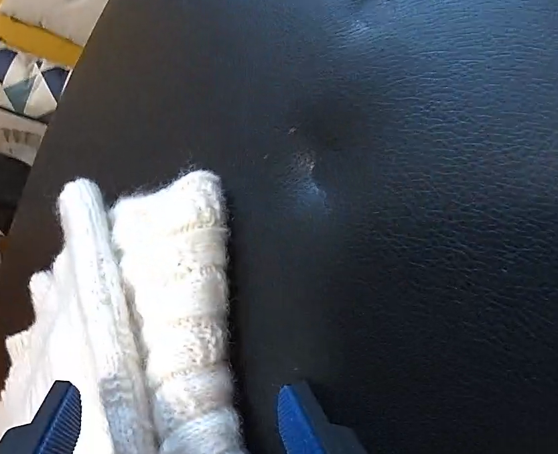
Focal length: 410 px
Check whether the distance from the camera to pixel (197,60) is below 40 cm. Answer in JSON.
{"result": true}
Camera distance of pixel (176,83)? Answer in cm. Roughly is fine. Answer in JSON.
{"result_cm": 21}
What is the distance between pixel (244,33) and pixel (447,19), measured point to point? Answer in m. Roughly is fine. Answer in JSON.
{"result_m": 0.10}
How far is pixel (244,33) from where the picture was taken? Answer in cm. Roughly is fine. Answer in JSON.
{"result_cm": 17}
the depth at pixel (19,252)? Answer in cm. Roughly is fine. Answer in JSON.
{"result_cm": 46}
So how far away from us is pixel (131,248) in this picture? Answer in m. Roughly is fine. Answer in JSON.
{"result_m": 0.16}
